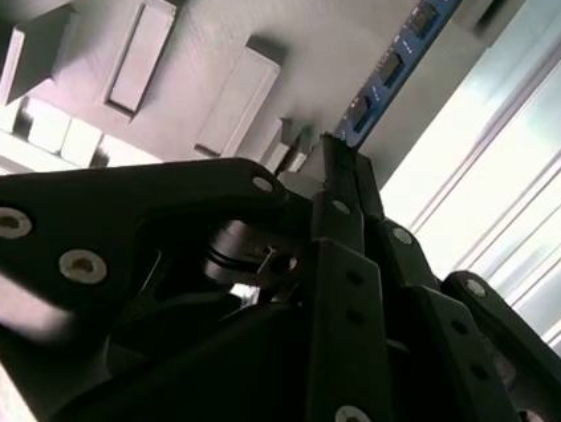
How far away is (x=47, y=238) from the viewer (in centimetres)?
7.7

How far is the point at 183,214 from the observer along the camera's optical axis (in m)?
0.097

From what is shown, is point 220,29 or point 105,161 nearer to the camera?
point 220,29

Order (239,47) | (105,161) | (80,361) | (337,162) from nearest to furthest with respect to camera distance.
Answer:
(80,361) < (337,162) < (239,47) < (105,161)

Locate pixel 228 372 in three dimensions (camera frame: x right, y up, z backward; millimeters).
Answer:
(-7, -23, -74)

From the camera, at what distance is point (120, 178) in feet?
0.314

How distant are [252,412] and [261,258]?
46 mm

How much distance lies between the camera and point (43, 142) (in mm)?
267

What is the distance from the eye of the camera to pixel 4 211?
78mm

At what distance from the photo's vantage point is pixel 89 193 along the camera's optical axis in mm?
89

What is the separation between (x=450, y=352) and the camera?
0.282 feet

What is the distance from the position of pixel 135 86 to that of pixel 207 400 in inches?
7.35

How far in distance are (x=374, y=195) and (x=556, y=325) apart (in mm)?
223

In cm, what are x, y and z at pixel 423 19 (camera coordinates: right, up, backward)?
(4.3, 5.7, -15.4)

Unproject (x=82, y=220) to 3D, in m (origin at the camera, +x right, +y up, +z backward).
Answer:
(-0.031, -0.002, -0.083)

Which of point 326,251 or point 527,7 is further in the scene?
point 527,7

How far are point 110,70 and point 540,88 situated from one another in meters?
0.190

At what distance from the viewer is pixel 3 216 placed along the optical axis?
77 millimetres

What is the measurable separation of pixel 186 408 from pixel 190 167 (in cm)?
5.4

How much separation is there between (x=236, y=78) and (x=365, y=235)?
120 millimetres

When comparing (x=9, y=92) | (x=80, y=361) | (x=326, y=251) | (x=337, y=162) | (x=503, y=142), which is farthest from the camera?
(x=503, y=142)

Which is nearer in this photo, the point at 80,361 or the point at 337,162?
the point at 80,361

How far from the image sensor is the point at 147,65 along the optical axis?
0.224m
